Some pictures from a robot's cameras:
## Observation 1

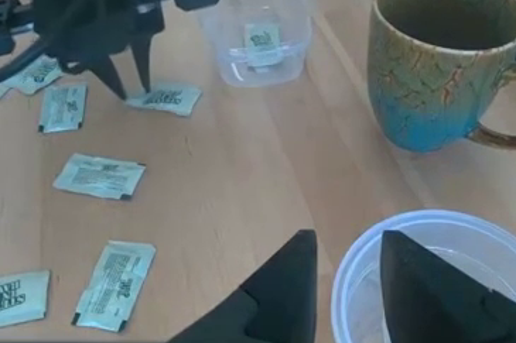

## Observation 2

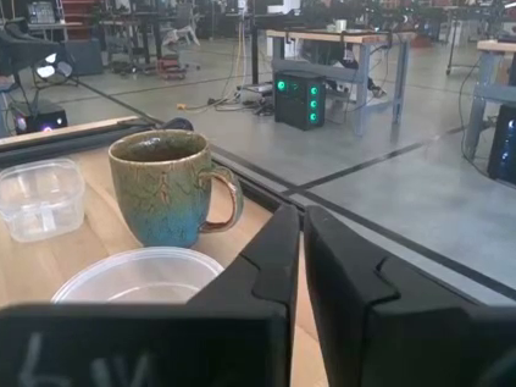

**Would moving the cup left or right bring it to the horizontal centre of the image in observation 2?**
right

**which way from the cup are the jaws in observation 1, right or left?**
left

